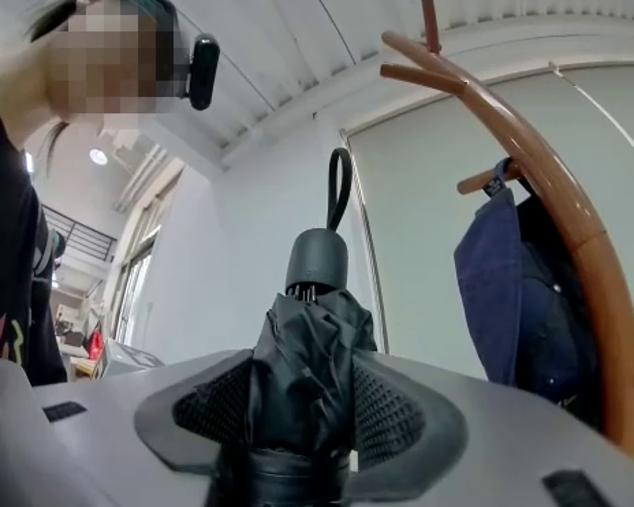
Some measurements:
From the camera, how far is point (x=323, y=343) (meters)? The depth is 0.10 m.
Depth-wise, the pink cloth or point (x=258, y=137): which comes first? This image doesn't seem to have a pink cloth in it.
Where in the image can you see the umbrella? (x=305, y=366)
